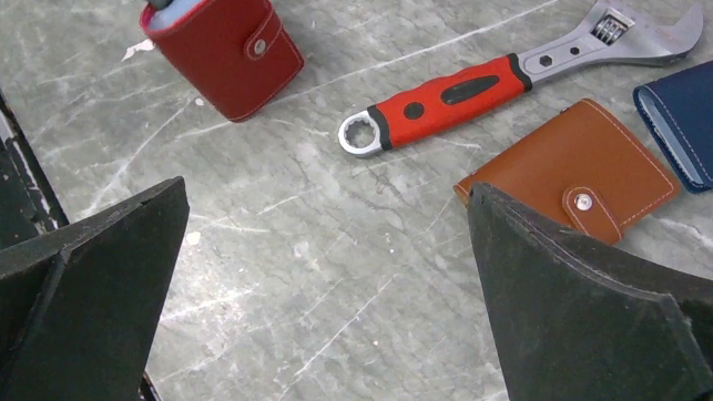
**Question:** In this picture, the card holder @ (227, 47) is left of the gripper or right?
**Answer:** Left.

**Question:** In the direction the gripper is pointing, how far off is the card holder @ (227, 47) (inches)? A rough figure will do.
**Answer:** 6 inches.

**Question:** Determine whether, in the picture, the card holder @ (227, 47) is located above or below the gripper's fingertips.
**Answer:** Above.

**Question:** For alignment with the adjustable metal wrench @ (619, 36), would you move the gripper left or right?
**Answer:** Right.

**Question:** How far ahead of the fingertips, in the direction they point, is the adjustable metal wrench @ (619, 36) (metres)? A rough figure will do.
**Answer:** 0.18 metres.

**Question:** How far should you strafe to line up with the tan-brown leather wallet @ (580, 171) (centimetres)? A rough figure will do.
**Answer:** Right: 15 centimetres.

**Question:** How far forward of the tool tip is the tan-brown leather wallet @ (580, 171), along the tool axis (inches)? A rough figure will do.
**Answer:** 3 inches.

